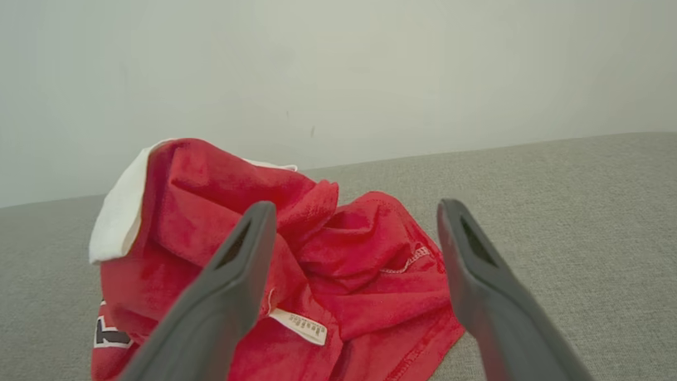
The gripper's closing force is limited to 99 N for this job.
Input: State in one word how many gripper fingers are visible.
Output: Two
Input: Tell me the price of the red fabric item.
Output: Can't tell from the photo
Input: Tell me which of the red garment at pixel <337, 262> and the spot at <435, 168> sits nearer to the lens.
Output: the red garment at pixel <337, 262>
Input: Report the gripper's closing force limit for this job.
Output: The gripper's closing force is limited to 99 N.
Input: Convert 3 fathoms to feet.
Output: Three fathoms equal 18 feet.
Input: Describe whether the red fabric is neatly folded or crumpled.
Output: Crumpled in a heap
